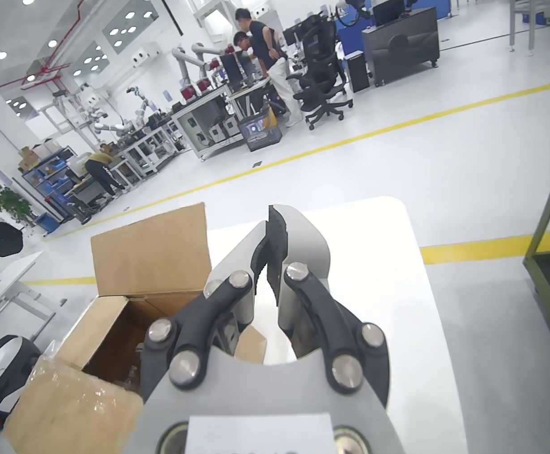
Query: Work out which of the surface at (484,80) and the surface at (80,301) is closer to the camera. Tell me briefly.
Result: The nearer one is the surface at (484,80).
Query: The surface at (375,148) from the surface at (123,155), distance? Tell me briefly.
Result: My estimate is 4.89 meters.
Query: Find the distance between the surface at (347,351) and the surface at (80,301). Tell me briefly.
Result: 3.04 meters
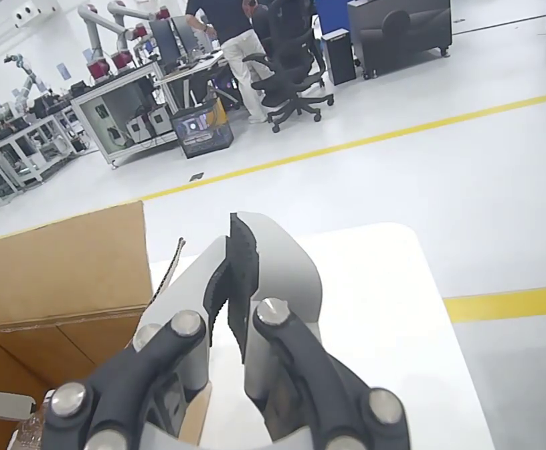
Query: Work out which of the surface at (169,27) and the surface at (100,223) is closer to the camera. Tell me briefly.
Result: The nearer one is the surface at (100,223).
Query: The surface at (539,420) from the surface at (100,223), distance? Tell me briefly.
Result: My estimate is 1.04 meters.
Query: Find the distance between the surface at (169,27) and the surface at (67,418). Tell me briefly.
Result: 3.54 meters
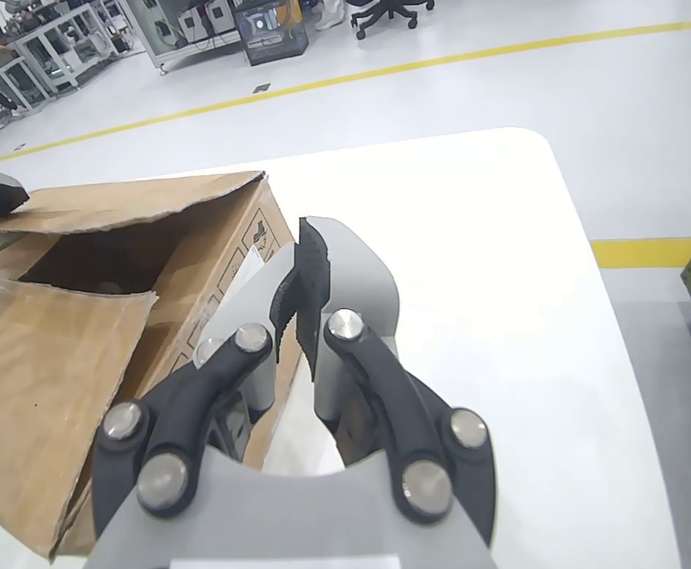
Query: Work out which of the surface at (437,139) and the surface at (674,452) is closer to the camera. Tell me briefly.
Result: The nearer one is the surface at (437,139).
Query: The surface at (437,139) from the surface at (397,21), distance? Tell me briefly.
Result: My estimate is 2.61 meters.
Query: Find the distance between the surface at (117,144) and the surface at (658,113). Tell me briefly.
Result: 3.08 meters
